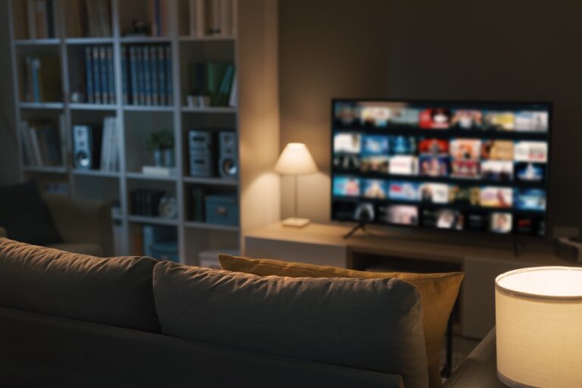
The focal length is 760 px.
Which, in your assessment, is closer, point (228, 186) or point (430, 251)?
point (430, 251)

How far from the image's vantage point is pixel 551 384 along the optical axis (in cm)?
169

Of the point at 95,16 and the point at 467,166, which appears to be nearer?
the point at 467,166

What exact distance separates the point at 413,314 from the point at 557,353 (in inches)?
12.7

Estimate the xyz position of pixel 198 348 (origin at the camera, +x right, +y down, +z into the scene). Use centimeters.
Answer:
(-23, 39, 189)

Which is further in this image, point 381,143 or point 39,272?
point 381,143

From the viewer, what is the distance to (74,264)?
2201mm

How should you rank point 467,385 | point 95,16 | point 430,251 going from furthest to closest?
point 95,16
point 430,251
point 467,385

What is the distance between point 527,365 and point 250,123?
3152 mm

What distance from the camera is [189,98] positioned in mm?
4723

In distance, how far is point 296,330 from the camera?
1.82m

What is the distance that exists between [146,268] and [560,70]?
2841 millimetres

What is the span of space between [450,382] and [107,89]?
3.69 metres

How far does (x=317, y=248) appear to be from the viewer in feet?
14.3

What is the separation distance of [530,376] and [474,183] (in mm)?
2529

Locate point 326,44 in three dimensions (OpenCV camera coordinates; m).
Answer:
(0.22, -0.93, 4.71)

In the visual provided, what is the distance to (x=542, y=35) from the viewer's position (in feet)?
13.4

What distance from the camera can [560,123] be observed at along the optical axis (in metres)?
4.12

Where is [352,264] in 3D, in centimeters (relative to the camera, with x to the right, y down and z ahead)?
(35, 40, 435)

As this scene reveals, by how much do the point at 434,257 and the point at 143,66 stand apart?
219 cm

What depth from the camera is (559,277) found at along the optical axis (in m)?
1.91

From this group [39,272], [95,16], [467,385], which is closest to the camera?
[467,385]

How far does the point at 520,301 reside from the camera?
1690 mm
